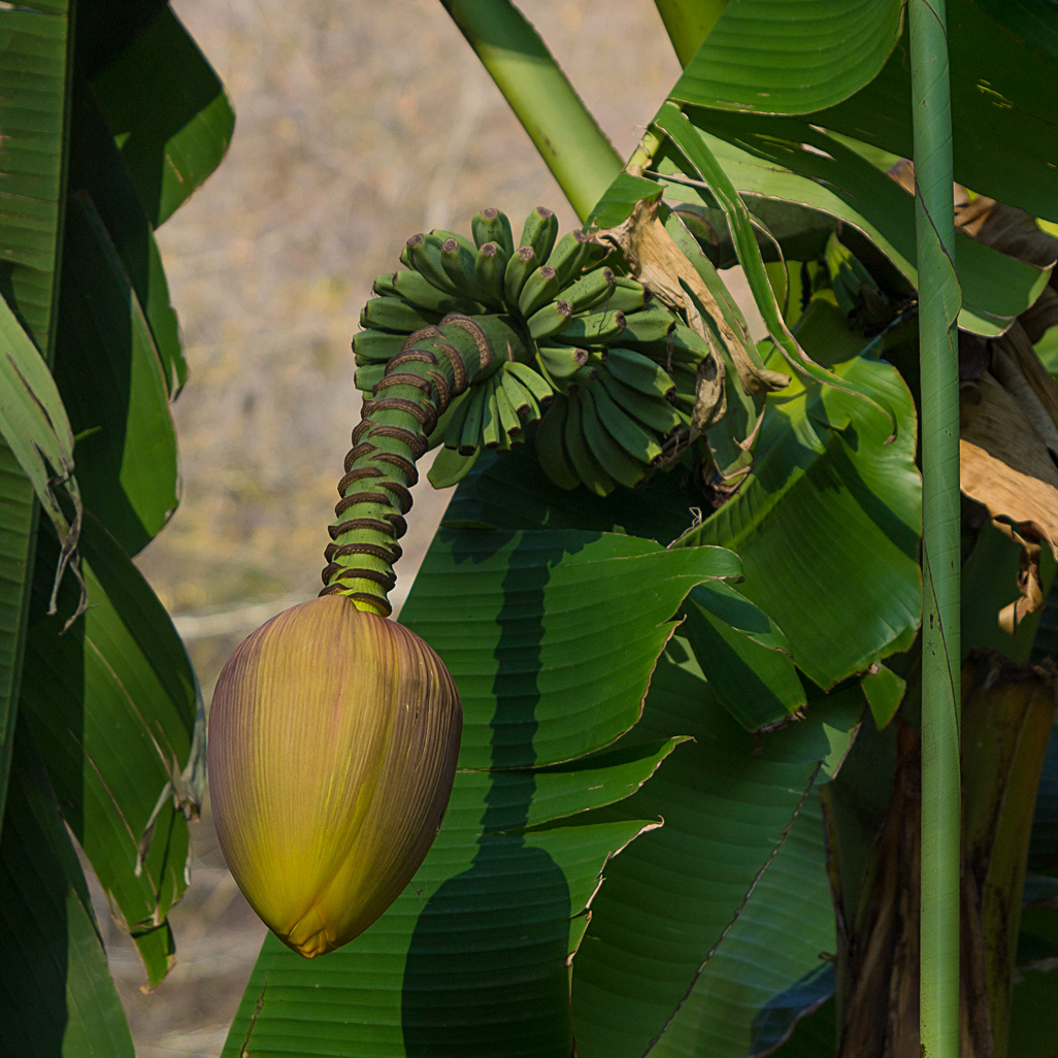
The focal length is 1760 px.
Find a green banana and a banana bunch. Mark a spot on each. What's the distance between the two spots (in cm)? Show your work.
Green banana: at (583, 447), depth ≈ 110.7 cm
Banana bunch: at (550, 352), depth ≈ 101.8 cm
Gap across the image ≈ 5.6 cm
Depth gap = 110.7 − 101.8 = 8.9 cm
Distance = √(gap across the image² + depth gap²) = √(5.6² + 8.9²) = 10.5 cm
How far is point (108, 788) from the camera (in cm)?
131.1
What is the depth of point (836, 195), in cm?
111.6
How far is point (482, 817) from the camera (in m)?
1.075
